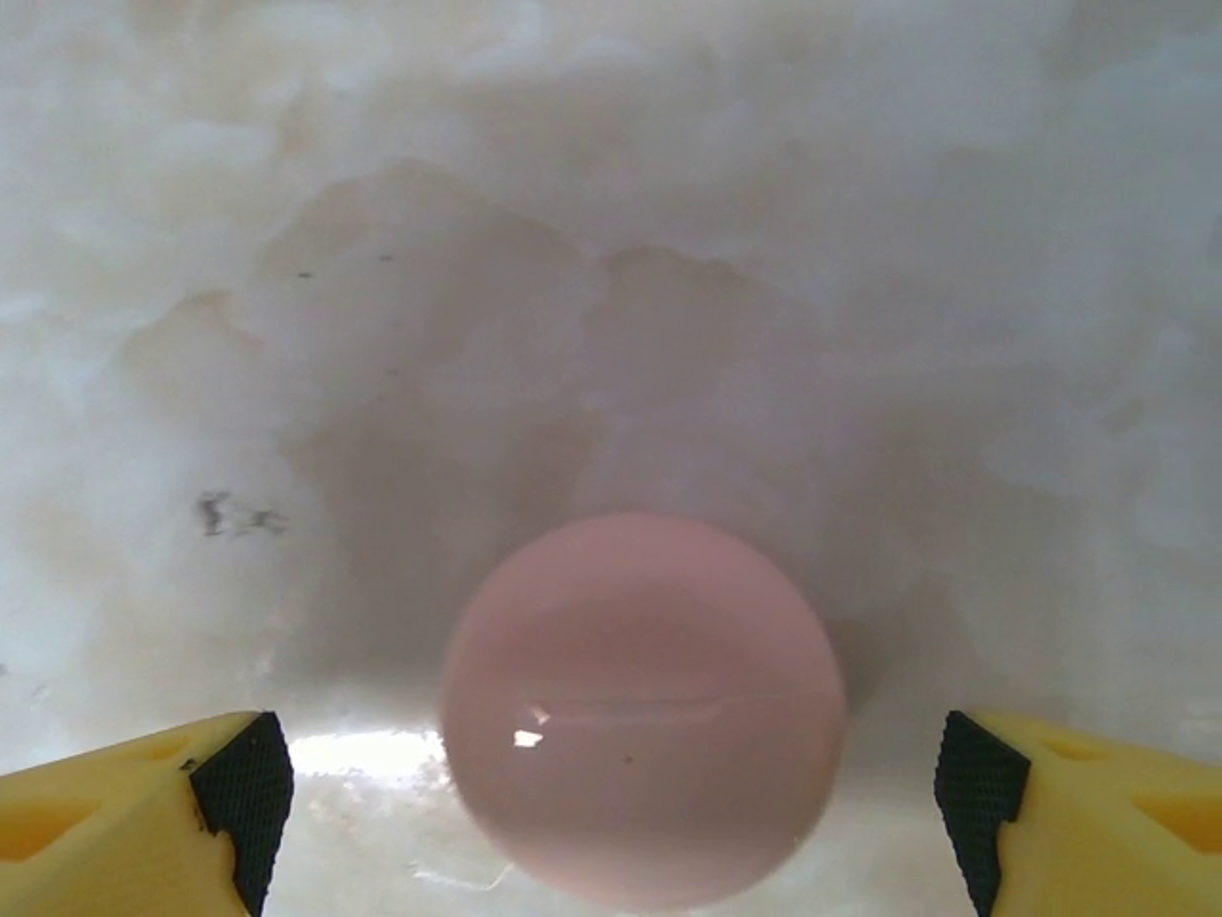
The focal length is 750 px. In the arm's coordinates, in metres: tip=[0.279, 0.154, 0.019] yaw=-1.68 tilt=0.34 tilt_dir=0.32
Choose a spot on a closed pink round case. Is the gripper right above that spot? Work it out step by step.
Closed pink round case: pixel (644, 707)
Going straight down, the gripper lands at: (616, 750)
Gap right in the image ~ 0.003 m
Gap up in the image ~ 0.007 m
Image right, in the arm's axes = (cos(yaw), sin(yaw)) = (cos(-1.68), sin(-1.68)) = (-0.109, -0.994)
Image up, in the arm's axes = (-sin(yaw), cos(yaw)) = (0.994, -0.109)
Move = gap right * image right + gap up * image up = 0.003 * (-0.109, -0.994) + 0.007 * (0.994, -0.109) = (0.007, -0.004) m
Goal = tip + move = (0.279, 0.154) + (0.007, -0.004) = (0.286, 0.150) m
Distance to move = sqrt(0.007**2 + (-0.004)**2) = 0.008 m
Lined up (within 0.02 m)? 0.008 < 0.02, so yes
